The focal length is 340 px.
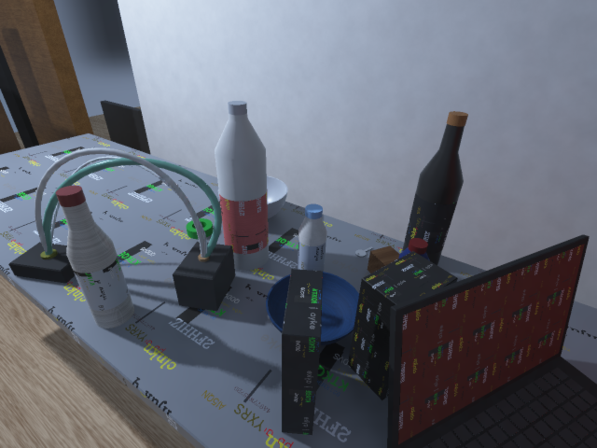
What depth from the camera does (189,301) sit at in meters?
0.576

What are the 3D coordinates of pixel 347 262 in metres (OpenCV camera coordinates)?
(0.101, 0.080, 0.702)

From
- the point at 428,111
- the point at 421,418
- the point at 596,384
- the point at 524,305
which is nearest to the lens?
the point at 421,418

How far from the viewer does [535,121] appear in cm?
75.0

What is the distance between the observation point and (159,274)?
656 mm

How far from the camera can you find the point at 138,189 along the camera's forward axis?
3.156 feet

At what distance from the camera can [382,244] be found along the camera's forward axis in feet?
2.498

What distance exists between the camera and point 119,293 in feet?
1.734

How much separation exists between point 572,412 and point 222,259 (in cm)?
53.3

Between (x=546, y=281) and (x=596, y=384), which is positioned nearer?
(x=546, y=281)

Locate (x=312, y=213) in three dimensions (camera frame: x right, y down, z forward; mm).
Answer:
(23, -18, 568)

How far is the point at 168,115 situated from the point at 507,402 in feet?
4.842

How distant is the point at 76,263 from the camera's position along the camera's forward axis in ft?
1.555

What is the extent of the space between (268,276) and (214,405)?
260 millimetres

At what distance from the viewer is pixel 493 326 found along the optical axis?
1.322 feet

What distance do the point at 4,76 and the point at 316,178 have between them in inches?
79.51

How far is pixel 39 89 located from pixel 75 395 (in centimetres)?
204.3

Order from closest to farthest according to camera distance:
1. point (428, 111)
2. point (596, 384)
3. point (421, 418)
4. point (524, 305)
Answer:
point (421, 418)
point (524, 305)
point (596, 384)
point (428, 111)

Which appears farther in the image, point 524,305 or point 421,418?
point 524,305

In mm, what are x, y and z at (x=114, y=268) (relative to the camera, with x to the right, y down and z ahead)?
(-276, 66, 508)

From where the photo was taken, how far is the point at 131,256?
2.304ft

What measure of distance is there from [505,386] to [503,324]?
4.54 inches
